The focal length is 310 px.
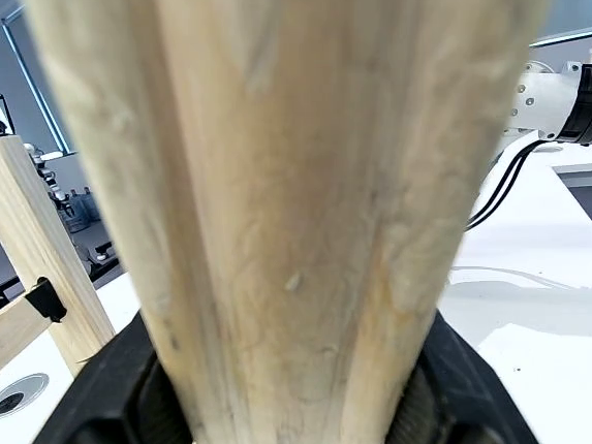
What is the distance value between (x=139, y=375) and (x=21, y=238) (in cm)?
24.7

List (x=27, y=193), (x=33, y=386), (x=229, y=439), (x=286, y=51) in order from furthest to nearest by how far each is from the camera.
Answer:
(x=33, y=386)
(x=27, y=193)
(x=229, y=439)
(x=286, y=51)

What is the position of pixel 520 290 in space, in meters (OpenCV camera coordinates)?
(0.221, 0.068, 0.304)

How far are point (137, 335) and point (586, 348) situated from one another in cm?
31.8

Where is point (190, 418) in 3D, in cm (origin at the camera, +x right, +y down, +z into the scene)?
(-2.1, 3.9, 5.9)

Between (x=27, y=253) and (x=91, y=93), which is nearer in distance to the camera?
(x=91, y=93)

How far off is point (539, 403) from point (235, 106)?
27.3 centimetres

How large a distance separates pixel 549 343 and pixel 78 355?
0.383 m

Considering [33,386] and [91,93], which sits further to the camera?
[33,386]

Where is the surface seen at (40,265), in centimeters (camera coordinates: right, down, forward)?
(-18.9, 3.3, 23.2)

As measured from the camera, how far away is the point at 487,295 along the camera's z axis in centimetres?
30.4

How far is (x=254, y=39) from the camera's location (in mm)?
35

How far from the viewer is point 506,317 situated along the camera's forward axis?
0.274m

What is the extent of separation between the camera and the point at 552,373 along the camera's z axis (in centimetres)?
21.9

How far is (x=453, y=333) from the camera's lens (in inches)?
2.40

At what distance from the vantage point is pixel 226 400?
0.057 meters

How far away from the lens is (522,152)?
0.972 ft

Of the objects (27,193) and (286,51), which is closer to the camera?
(286,51)

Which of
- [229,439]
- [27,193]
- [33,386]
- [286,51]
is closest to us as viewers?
[286,51]

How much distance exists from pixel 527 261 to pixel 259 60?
409 millimetres

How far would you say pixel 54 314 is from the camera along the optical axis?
23.3 cm

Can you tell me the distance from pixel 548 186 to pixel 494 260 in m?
0.276

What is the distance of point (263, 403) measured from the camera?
57 millimetres
